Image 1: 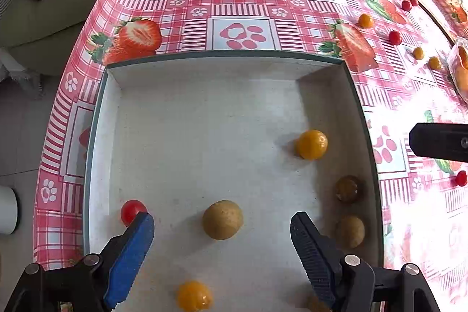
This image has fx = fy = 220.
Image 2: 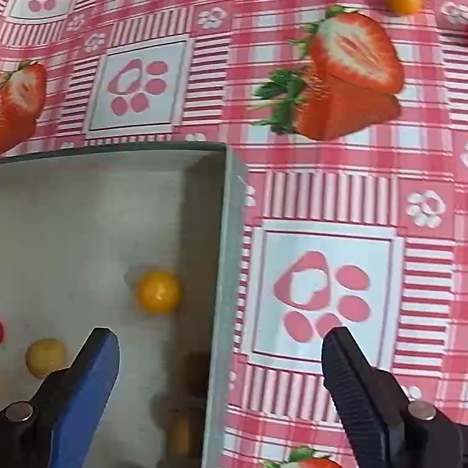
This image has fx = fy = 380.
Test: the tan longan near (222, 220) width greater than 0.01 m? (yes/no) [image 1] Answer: yes
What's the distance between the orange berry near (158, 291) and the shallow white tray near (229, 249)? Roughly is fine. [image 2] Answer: roughly 0.04 m
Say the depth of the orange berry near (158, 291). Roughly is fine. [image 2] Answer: roughly 0.19 m
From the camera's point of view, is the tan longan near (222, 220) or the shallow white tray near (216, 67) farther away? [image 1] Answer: the shallow white tray
